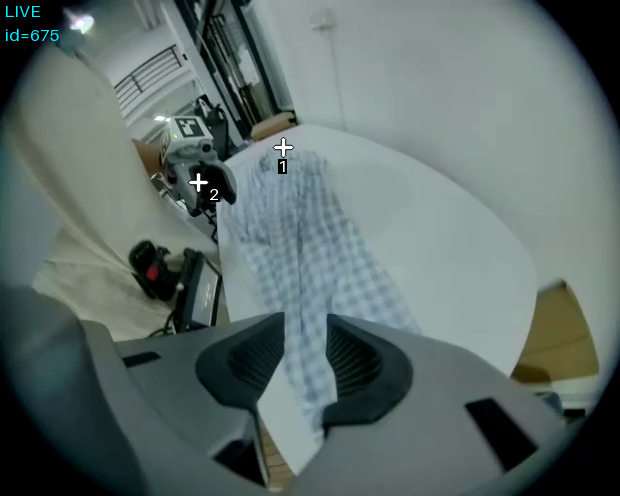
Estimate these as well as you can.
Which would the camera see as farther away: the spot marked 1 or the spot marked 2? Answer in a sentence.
Of the spot marked 1 and the spot marked 2, the one sitting further away is the spot marked 1.
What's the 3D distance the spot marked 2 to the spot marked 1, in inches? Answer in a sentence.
Measured point to point, the spot marked 2 and the spot marked 1 are 19.1 inches apart.
